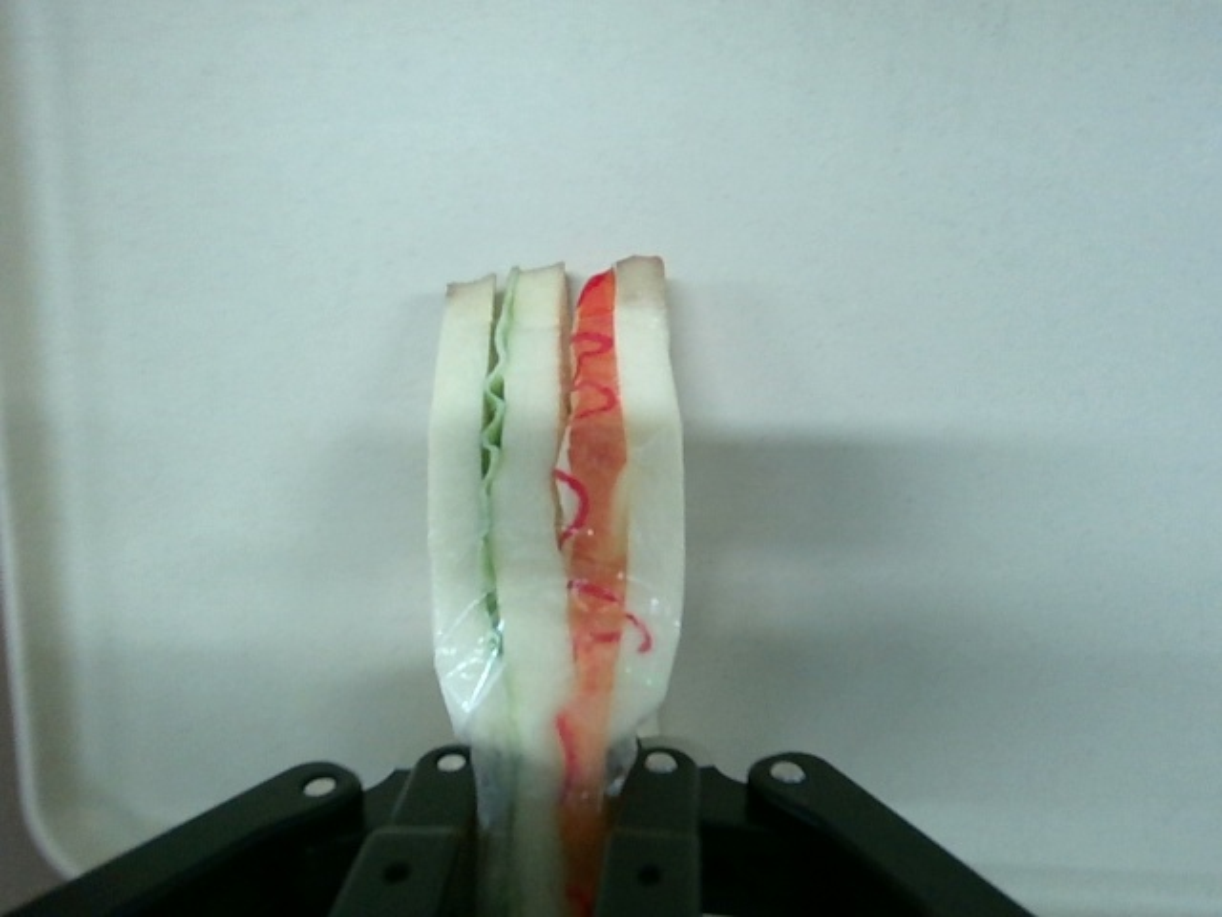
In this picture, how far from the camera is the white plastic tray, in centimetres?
The distance from the camera to the white plastic tray is 18.0 cm.
